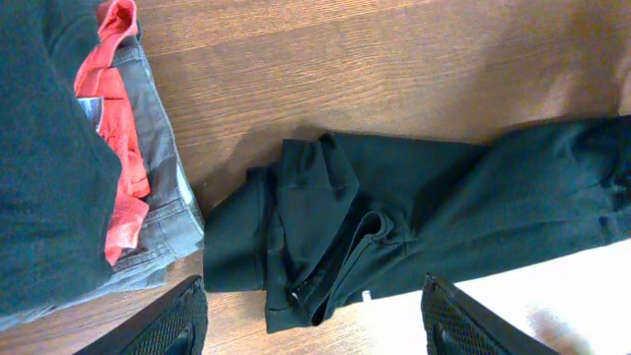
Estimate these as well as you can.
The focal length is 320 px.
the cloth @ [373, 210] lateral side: right
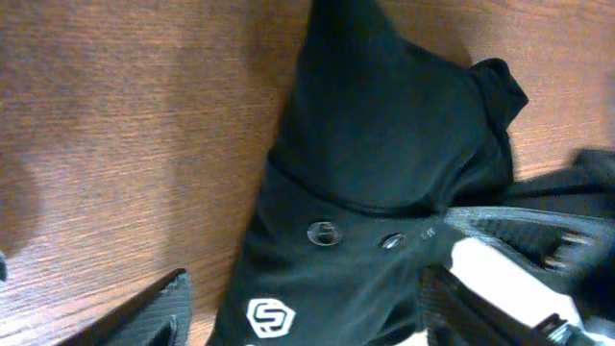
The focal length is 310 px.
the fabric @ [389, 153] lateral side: right
